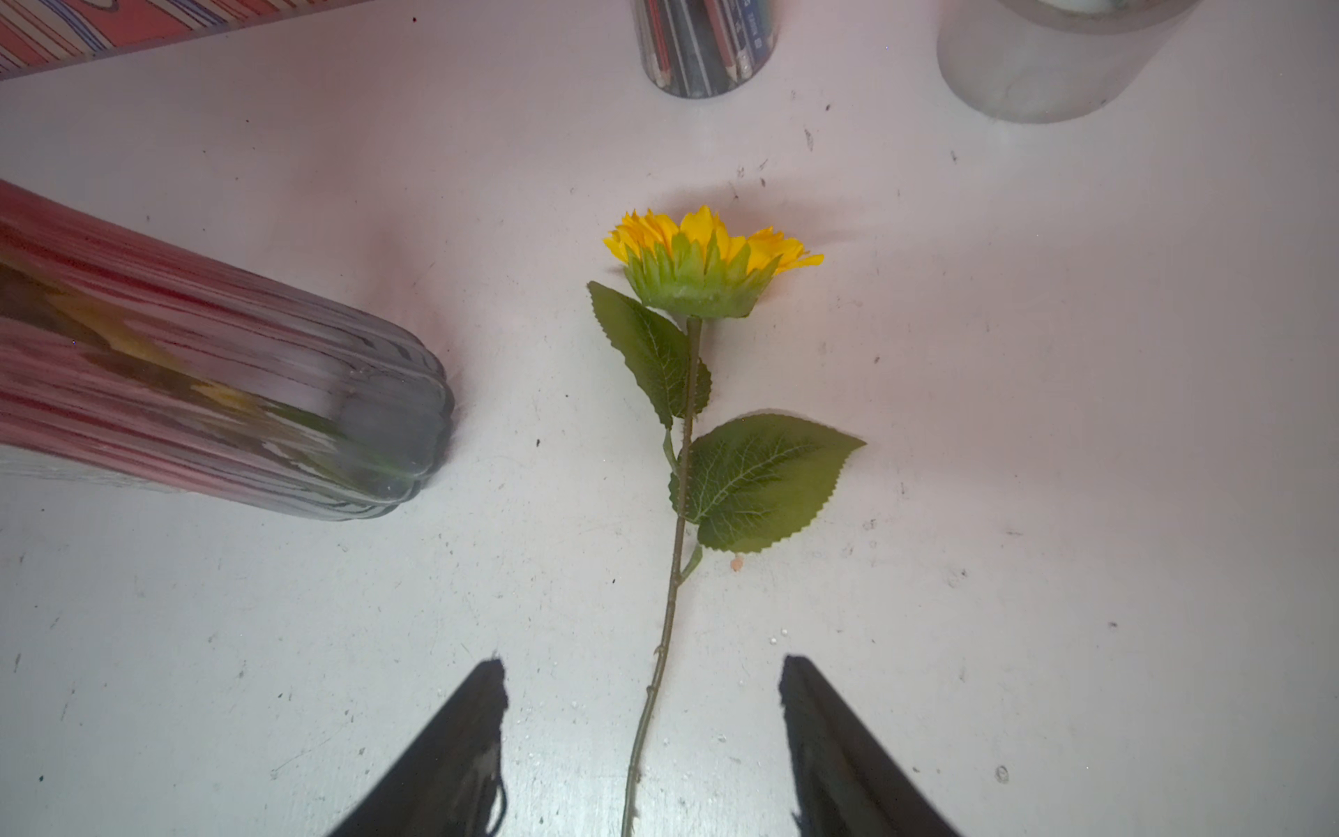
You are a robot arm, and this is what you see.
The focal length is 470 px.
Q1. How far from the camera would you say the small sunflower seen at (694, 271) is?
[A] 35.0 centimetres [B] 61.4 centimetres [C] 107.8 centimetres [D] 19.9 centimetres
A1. [D] 19.9 centimetres

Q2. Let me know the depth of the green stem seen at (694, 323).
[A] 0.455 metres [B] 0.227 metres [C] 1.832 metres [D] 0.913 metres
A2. [B] 0.227 metres

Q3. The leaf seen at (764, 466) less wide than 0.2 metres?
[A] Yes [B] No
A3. [A] Yes

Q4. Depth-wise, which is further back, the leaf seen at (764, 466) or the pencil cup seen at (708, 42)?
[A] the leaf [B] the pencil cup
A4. [B] the pencil cup

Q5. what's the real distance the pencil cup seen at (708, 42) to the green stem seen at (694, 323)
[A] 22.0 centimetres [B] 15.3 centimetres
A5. [B] 15.3 centimetres

